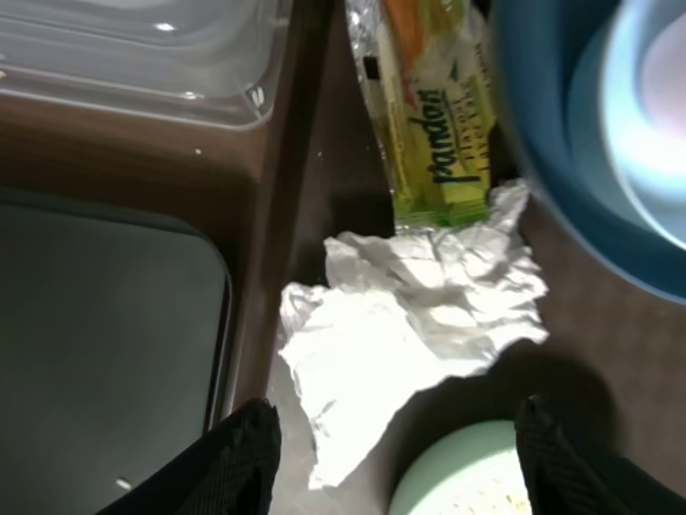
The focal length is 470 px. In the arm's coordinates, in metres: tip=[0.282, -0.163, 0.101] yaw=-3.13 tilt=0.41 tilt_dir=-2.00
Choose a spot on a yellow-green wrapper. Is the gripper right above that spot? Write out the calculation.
Yellow-green wrapper: pixel (425, 116)
Where the gripper would land: (352, 329)
Gap right in the picture ≈ 0.029 m
Gap up in the picture ≈ 0.082 m
Picture right, in the arm's axes = (cos(yaw), sin(yaw)) = (cos(-3.13), sin(-3.13)) = (-1.000, -0.012)
Picture up, in the arm's axes = (-sin(yaw), cos(yaw)) = (0.012, -1.000)
Move = gap right × picture right + gap up × picture up = 0.029 × (-1.000, -0.012) + 0.082 × (0.012, -1.000) = (-0.028, -0.082) m
Target = tip + move = (0.282, -0.163) + (-0.028, -0.082) = (0.254, -0.245) m
Length of the move = √((-0.028)² + (-0.082)²) = 0.087 m
Lined up (within 0.02 m)? 0.087 ≥ 0.02, so no
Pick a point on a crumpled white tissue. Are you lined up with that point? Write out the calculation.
Crumpled white tissue: pixel (412, 322)
Where the gripper would land: (352, 329)
Gap right in the picture ≈ 0.022 m
Gap up in the picture ≈ 0.004 m
Picture right, in the arm's axes = (cos(yaw), sin(yaw)) = (cos(-3.13), sin(-3.13)) = (-1.000, -0.012)
Picture up, in the arm's axes = (-sin(yaw), cos(yaw)) = (0.012, -1.000)
Move = gap right × picture right + gap up × picture up = 0.022 × (-1.000, -0.012) + 0.004 × (0.012, -1.000) = (-0.022, -0.004) m
Target = tip + move = (0.282, -0.163) + (-0.022, -0.004) = (0.260, -0.167) m
Length of the move = √((-0.022)² + (-0.004)²) = 0.022 m
Lined up (within 0.02 m)? 0.022 ≥ 0.02, so no
